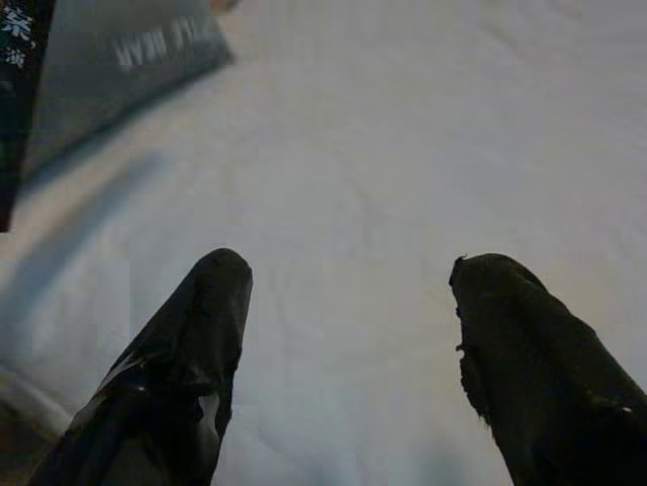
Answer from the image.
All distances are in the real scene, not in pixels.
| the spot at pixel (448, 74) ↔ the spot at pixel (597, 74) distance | 0.165 meters |
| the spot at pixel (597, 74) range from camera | 0.462 meters |
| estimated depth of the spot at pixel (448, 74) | 0.485 meters |
